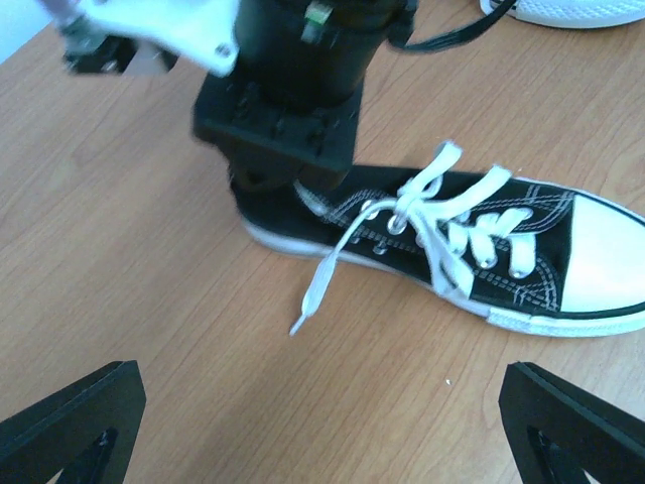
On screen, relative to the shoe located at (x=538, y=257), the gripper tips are lower.
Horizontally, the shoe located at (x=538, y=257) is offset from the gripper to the right.
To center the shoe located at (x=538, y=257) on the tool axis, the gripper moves 11 cm right and 2 cm down.
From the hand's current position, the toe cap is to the right.
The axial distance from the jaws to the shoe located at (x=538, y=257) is 11 cm.
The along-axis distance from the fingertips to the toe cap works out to 10 cm.
